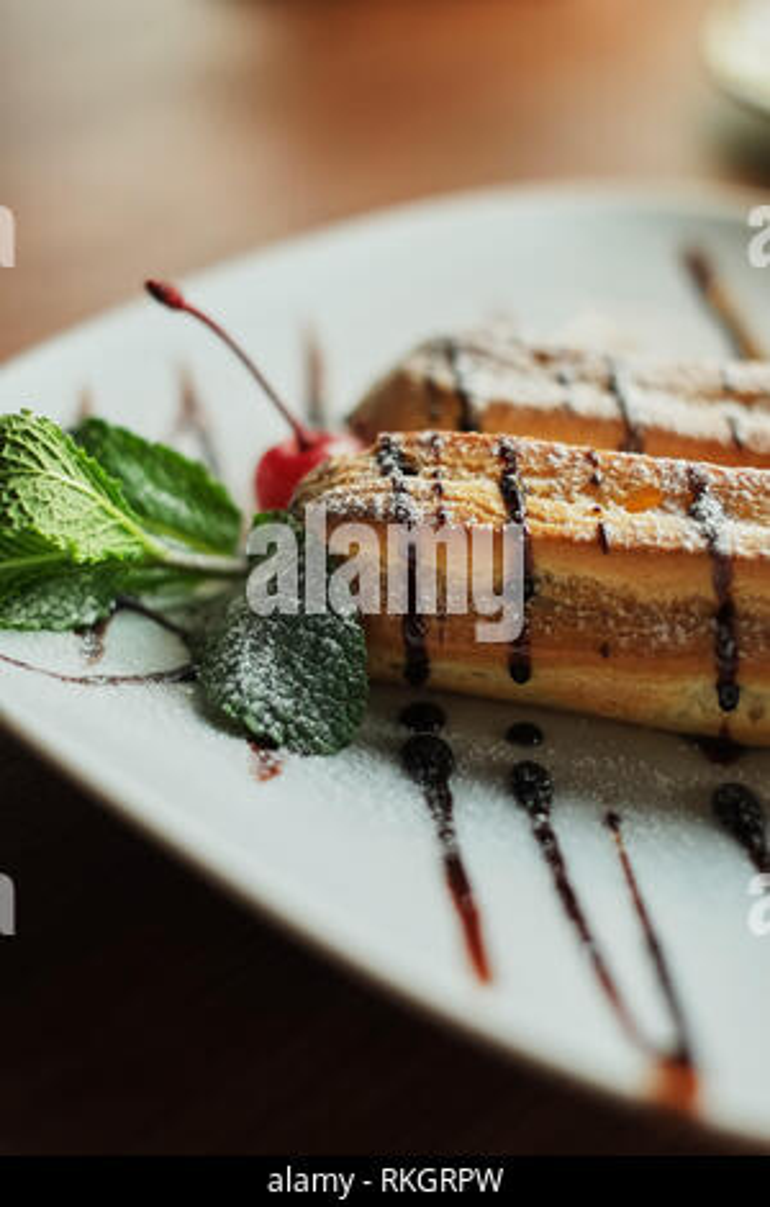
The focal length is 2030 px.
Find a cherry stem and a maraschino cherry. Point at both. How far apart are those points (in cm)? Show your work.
Cherry stem: at (234, 347), depth ~ 40.3 cm
Maraschino cherry: at (291, 448), depth ~ 42.1 cm
Offset in the image plane ~ 2.1 cm
Depth offset = 42.1 - 40.3 = 1.8 cm
Total distance = sqrt(offset in the image plane**2 + depth offset**2) = sqrt(2.1**2 + 1.8**2) = 2.8 cm
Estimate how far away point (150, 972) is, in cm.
33.0
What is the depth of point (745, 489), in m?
0.370
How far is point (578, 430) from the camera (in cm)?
40.6
